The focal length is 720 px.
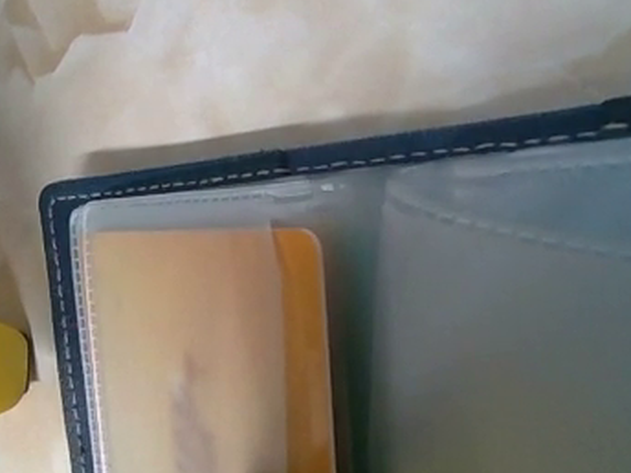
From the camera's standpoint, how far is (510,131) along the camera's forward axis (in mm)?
84

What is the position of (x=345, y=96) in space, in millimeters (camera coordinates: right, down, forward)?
(4, -19, 99)

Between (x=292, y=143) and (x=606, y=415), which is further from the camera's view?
(x=292, y=143)

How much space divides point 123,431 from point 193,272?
3.8 cm

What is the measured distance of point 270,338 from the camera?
0.331ft

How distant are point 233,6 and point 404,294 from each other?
0.05 meters

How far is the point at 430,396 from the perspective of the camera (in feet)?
0.30

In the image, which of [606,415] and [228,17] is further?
[228,17]

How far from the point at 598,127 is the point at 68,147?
104 mm

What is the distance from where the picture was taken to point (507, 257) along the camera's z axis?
85 mm

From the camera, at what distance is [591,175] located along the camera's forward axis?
0.257 ft

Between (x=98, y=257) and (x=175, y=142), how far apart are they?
26 millimetres

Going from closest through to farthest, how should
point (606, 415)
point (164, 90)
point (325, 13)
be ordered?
point (606, 415) → point (325, 13) → point (164, 90)

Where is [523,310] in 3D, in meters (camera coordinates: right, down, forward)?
(0.024, 0.009, 0.084)

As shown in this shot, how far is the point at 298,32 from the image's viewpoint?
4.08 inches

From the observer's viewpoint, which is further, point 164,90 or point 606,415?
point 164,90

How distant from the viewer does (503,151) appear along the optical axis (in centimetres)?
8.4

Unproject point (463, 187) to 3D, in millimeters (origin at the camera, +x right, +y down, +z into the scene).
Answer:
(18, -6, 88)

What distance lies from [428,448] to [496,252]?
27mm

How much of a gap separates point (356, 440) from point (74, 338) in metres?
0.07

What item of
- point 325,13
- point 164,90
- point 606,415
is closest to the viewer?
point 606,415

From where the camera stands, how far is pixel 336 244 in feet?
0.33

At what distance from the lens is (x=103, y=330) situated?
0.13m
